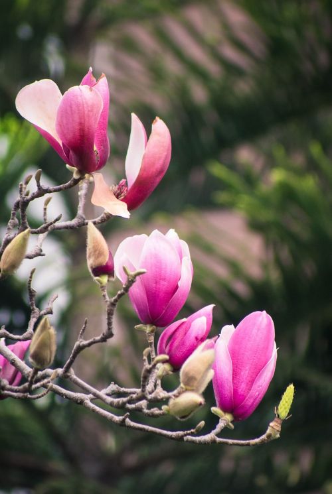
- The pink magnolia flower at 244,364 is how far from the camera?
- It's 32.6 inches away.
- The dried bud casing at 98,254 is how far from the camera?
- It's 31.7 inches away.
- The pink petal at 103,122 is how far from the camera?
- It's 33.5 inches away.
- The pink and white petal at 250,350 is how far from the camera?
- It's 32.4 inches away.
- The green pointed bud at 43,345 is how far from the camera?
- It's 29.0 inches away.
- The open magnolia blossom at 71,119 is how far from the camera?
- It's 32.4 inches away.
- What distance separates point 155,173 from the camera?
- I'd say 33.5 inches.
